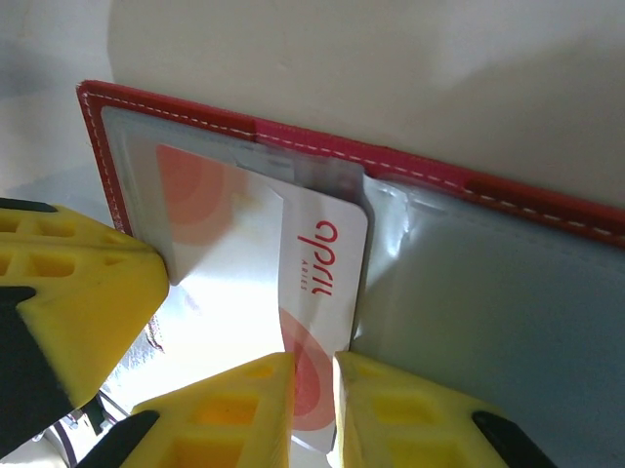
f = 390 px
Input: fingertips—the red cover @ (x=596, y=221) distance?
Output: 6.6 cm
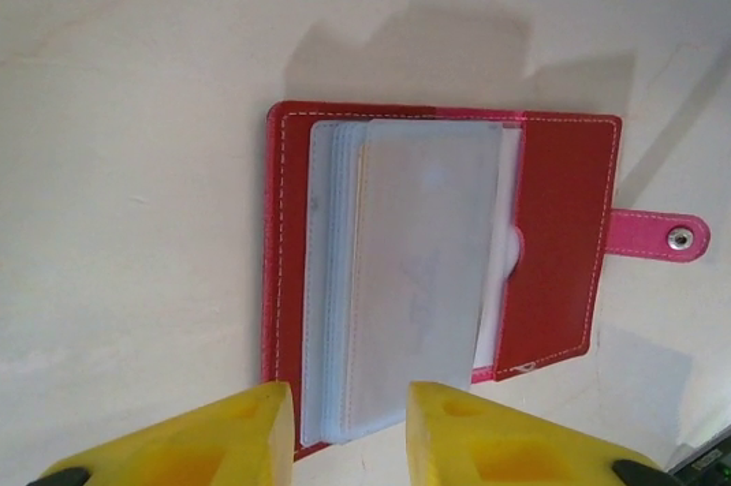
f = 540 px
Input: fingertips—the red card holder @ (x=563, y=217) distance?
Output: 14.7 cm
